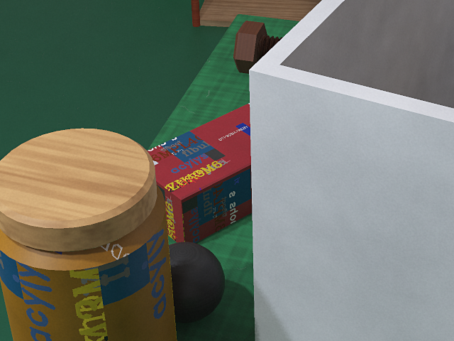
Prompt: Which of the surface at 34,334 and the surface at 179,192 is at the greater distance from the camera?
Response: the surface at 179,192

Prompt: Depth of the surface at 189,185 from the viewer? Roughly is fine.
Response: 54 cm

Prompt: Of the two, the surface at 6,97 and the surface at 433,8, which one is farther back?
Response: the surface at 6,97

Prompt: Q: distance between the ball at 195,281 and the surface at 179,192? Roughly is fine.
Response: 7 cm

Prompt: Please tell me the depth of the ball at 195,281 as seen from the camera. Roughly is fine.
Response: 48 cm

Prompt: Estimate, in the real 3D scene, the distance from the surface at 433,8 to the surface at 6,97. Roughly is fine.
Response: 141 cm

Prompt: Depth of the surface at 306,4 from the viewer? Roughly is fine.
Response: 207 cm

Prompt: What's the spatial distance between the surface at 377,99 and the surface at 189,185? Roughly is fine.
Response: 20 cm

